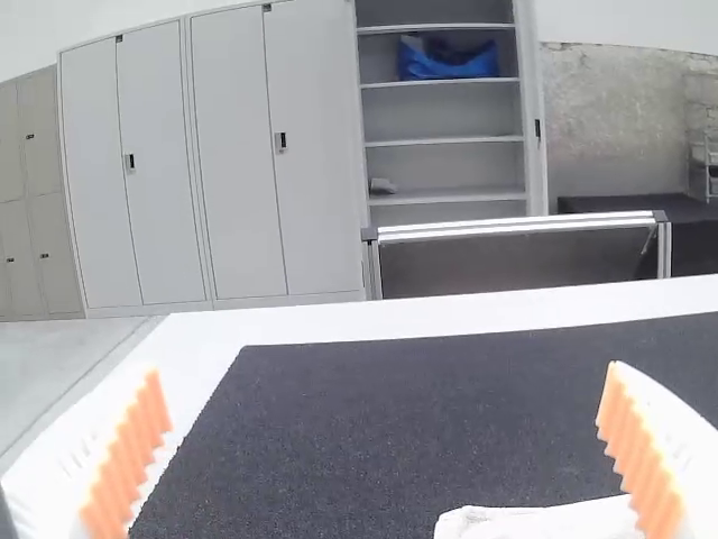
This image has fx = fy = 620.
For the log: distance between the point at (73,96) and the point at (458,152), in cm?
251.9 cm
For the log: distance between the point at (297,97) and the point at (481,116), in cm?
111.4 cm
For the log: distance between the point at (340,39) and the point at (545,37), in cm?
136.5 cm
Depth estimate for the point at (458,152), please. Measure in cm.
372.2 cm
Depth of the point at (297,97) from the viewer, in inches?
131.1 in
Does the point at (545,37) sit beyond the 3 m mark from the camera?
yes
